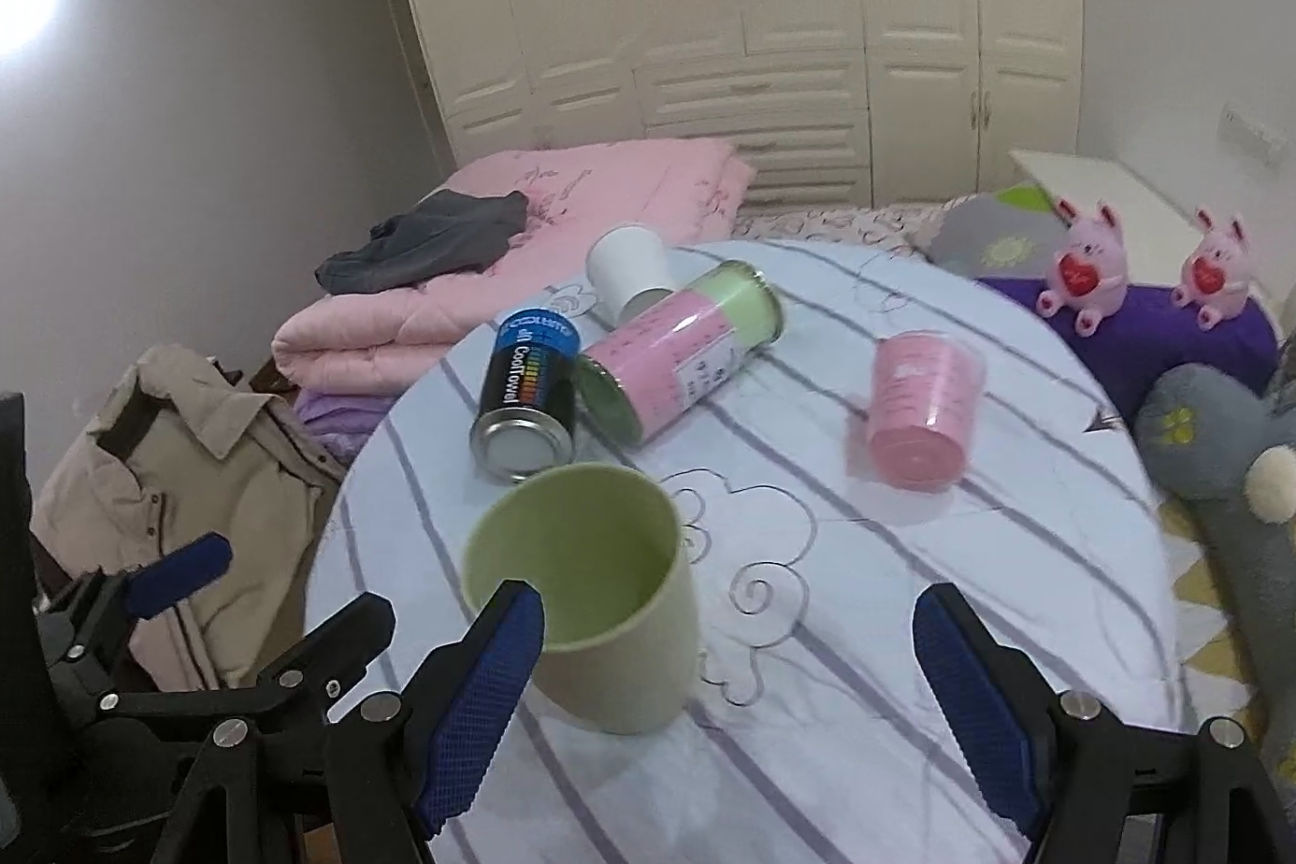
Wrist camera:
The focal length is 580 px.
Which way should I push the pink cup at x=929, y=376 to get it closer to the light green cup at x=592, y=536: right or left, from the camera's view?
Answer:
left
If the light green cup at x=592, y=536 and the pink cup at x=929, y=376 swapped places, which way would the pink cup at x=929, y=376 have to move across the image, left or right?
Answer:
left
Would a person facing the camera need to reach to their left to get the purple cushion at x=1147, y=338?
Answer:
yes
